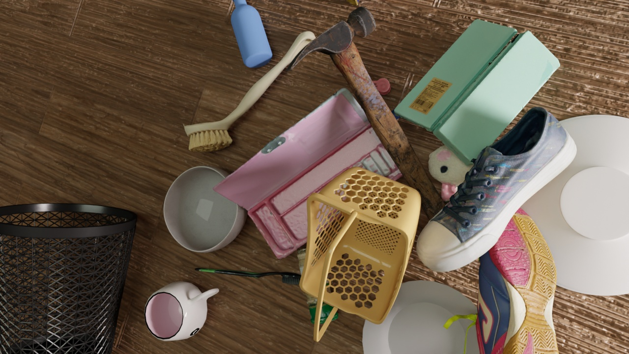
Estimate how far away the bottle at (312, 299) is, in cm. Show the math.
Endpoints: (305, 246), (322, 323)
True size ≈ 11.6 cm
Apparent size = sqrt((322 - 305)^2 + (323 - 246)^2) = 79 px
Focal length ≈ 450 px
Distance from the camera = focal length * true size / apparent size = 450 * 11.6 / 79 = 66.1 cm
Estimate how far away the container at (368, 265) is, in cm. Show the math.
Endpoints: (335, 178), (318, 341)
True size ≈ 20.4 cm
Apparent size = sqrt((335 - 318)^2 + (341 - 178)^2) = 164 px
Distance from the camera = focal length * true size / apparent size = 450 * 20.4 / 164 = 56.0 cm
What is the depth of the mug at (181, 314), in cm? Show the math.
Endpoints: (148, 329), (218, 289)
True size ≈ 12.7 cm
Apparent size = sqrt((218 - 148)^2 + (329 - 289)^2) = 81 px
Distance from the camera = focal length * true size / apparent size = 450 * 12.7 / 81 = 70.6 cm
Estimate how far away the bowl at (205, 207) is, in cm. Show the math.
Endpoints: (204, 166), (204, 252)
True size ≈ 13.8 cm
Apparent size = 252 - 166 = 86 px
Distance from the camera = focal length * true size / apparent size = 450 * 13.8 / 86 = 72.2 cm
